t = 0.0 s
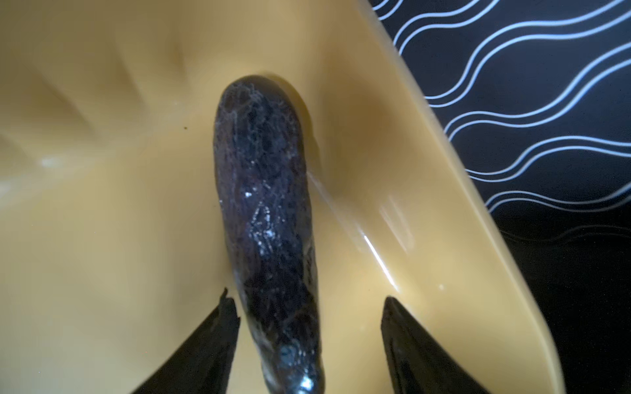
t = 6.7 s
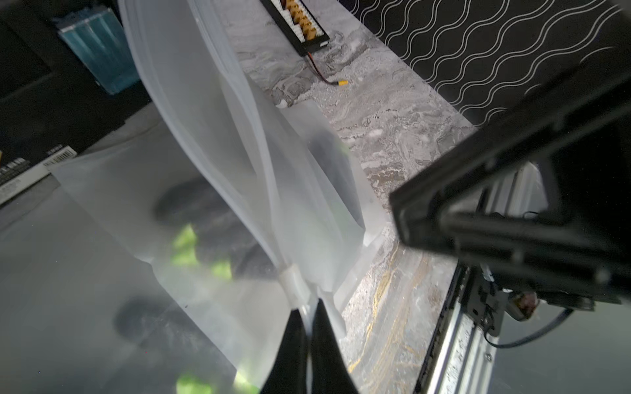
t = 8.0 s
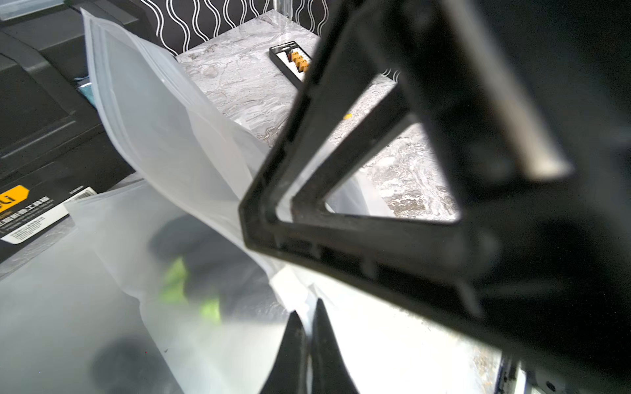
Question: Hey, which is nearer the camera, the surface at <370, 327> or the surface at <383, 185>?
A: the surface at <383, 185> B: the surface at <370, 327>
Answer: B

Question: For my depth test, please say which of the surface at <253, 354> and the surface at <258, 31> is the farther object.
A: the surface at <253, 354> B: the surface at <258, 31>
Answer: B

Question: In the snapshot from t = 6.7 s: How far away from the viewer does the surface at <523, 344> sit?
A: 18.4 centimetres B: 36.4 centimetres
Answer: B

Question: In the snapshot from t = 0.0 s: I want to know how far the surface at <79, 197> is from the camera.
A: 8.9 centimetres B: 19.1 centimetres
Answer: A

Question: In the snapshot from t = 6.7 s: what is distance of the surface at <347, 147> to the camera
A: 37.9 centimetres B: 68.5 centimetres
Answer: A

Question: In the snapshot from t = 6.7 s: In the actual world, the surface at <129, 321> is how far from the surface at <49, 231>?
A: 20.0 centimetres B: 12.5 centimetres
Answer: B

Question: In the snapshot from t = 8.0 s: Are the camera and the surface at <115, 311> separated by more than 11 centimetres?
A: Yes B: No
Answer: A

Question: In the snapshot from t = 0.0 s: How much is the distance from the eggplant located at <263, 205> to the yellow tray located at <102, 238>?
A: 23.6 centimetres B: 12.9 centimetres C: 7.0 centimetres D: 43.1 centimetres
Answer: C

